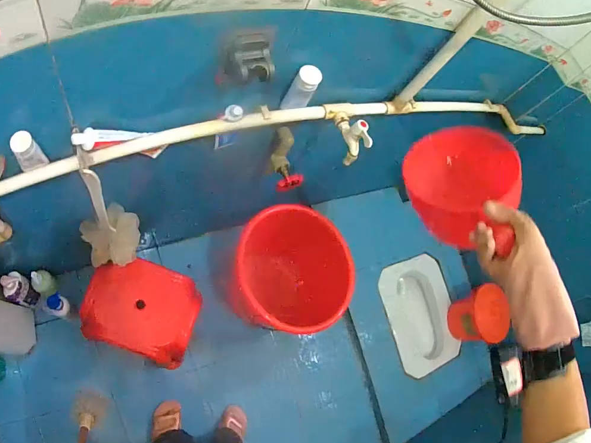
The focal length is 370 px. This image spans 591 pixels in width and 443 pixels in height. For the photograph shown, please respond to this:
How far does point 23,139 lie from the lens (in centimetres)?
38.7

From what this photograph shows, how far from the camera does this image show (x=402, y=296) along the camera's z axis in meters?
1.507

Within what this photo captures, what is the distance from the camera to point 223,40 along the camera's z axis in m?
0.460

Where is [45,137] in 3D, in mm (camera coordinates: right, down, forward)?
(-368, -144, 449)

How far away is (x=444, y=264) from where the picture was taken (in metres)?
1.552

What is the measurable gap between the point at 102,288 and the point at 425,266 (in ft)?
4.253

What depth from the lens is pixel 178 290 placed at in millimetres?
972

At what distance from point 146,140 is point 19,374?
936 mm

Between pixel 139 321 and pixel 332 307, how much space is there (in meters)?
0.536

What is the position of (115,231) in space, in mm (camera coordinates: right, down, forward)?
(-403, 13, 753)

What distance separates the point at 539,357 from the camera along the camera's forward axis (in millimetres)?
308

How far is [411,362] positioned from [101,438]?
4.001 feet

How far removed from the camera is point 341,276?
1.024 m

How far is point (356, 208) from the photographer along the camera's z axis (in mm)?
1498

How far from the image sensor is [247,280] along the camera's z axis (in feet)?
3.028

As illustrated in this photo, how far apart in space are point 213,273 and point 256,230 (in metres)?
0.437

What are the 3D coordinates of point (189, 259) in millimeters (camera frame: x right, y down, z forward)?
(-372, 133, 1238)
